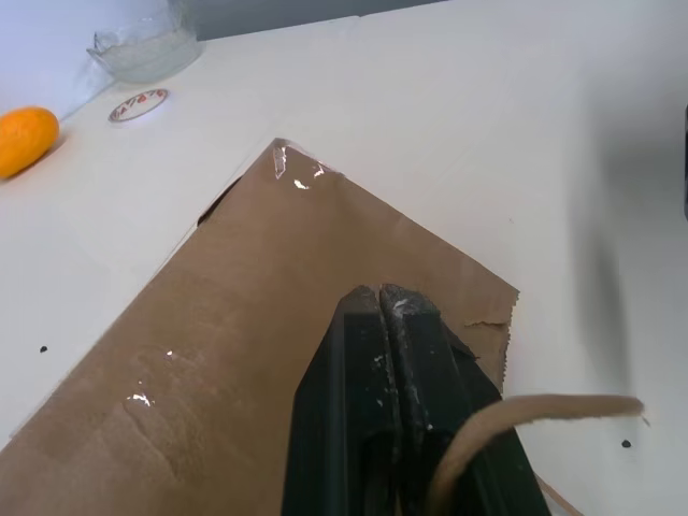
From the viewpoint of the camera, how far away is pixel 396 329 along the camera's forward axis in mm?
73

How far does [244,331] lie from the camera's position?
0.359 feet

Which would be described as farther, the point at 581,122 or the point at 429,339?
the point at 581,122

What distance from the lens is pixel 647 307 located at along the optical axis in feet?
0.652

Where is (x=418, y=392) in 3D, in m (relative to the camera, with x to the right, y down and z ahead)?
(0.010, 0.019, 0.061)

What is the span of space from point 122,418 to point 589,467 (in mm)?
162

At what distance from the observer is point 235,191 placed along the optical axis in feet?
0.418

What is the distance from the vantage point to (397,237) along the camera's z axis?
138 millimetres

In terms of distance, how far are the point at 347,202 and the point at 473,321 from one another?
65mm

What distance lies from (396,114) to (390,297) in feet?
1.097

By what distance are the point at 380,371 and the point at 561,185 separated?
0.814ft

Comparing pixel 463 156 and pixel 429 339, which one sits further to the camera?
pixel 463 156

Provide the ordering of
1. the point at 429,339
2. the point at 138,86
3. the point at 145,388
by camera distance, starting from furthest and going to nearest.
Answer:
the point at 138,86 → the point at 145,388 → the point at 429,339

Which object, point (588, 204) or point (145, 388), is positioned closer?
point (145, 388)

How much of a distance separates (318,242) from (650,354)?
15.7cm

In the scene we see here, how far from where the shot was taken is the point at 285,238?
0.406ft

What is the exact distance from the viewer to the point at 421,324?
0.074 m

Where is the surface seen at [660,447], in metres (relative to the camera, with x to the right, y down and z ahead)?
(0.116, 0.071, 0.160)

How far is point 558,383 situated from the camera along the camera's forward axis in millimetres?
184

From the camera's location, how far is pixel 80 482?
0.289 ft

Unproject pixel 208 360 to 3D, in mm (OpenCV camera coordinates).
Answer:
(-34, 25, 104)

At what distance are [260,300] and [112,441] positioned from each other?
46 mm

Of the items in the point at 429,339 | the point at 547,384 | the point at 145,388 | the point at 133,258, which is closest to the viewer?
the point at 429,339
